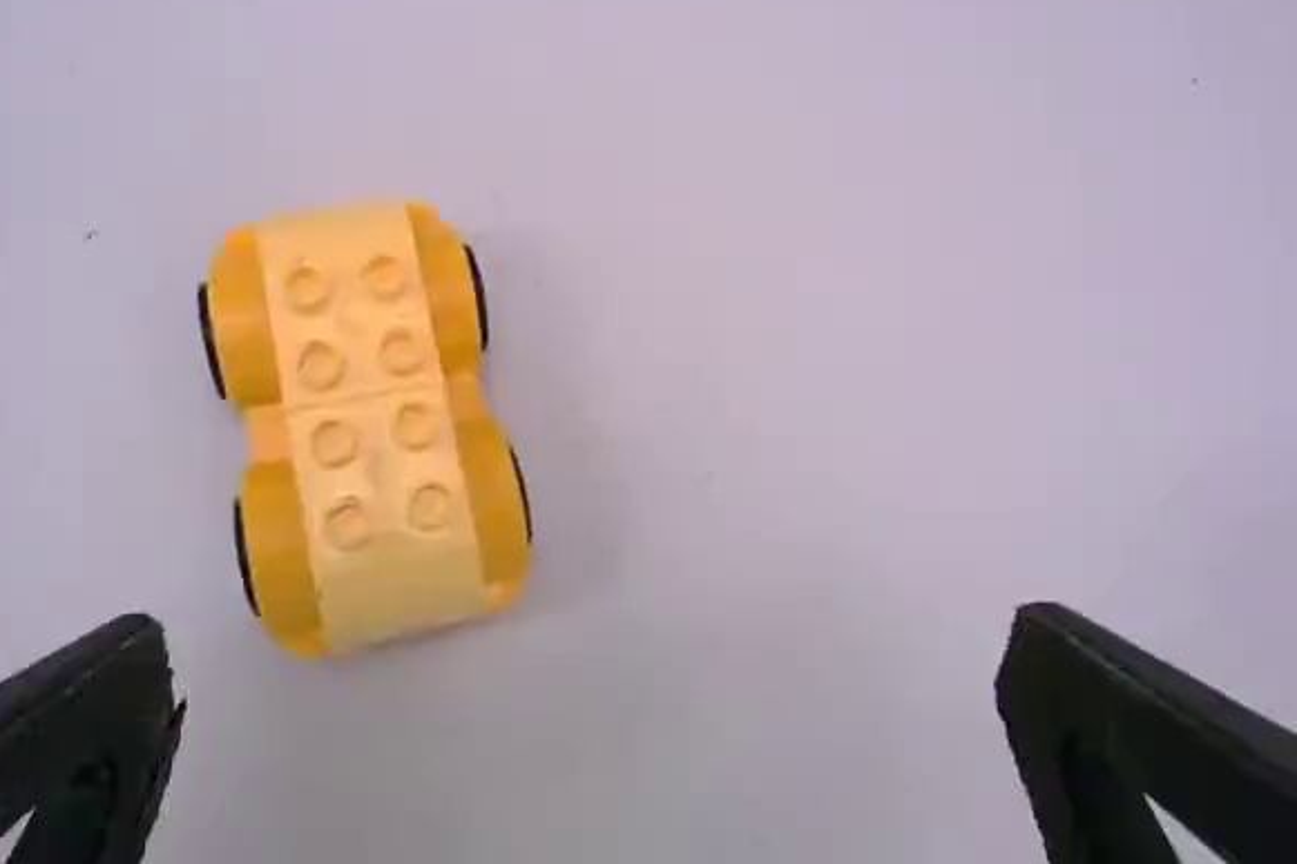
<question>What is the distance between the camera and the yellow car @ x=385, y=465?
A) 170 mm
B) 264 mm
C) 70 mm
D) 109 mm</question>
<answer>A)</answer>
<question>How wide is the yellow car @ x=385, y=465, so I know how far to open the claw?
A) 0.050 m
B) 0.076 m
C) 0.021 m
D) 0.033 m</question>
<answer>A)</answer>
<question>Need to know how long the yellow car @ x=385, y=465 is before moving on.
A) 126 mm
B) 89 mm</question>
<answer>B)</answer>
